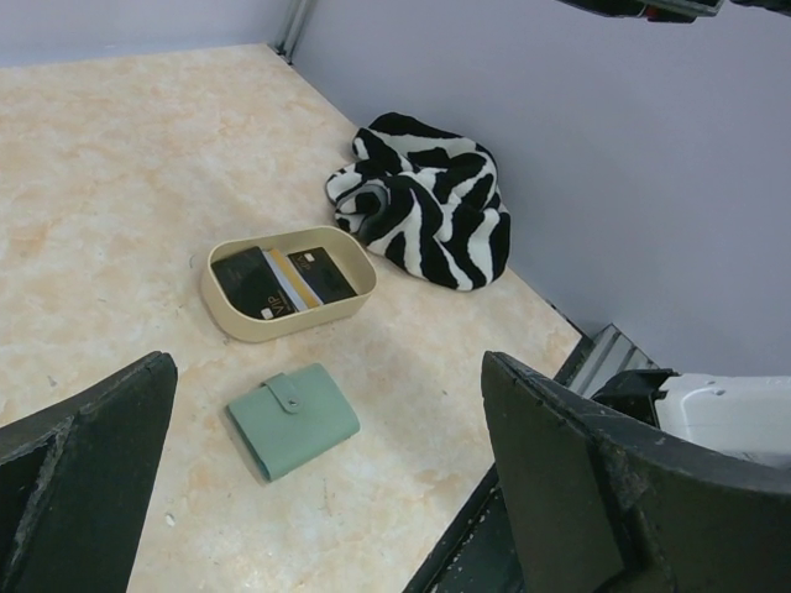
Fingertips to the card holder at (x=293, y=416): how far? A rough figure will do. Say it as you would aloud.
Three hundred thirty-eight millimetres.
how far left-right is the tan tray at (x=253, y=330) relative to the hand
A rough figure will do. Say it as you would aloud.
Left sixty-eight millimetres.
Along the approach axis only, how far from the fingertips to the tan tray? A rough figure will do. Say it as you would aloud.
Two hundred eighteen millimetres.
